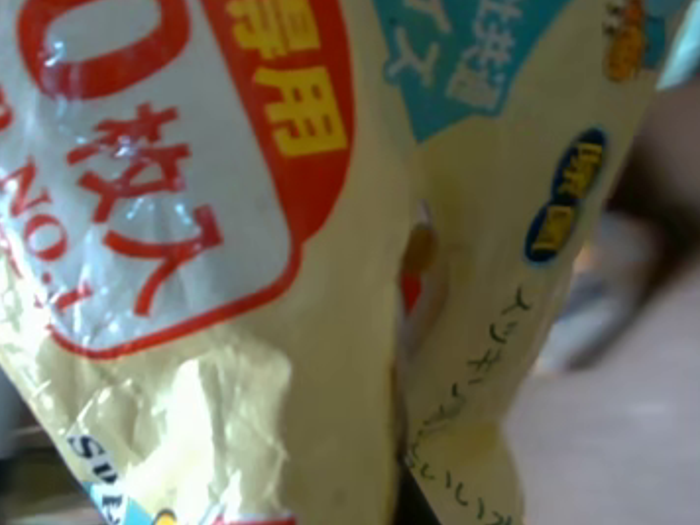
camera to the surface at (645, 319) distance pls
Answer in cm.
18.7cm
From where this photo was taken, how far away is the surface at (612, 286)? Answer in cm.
17.4cm
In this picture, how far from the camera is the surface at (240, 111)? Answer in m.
0.062m
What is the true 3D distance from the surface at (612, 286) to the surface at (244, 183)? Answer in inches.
5.3in
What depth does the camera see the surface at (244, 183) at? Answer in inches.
2.5in
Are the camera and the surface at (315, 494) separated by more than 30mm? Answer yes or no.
yes
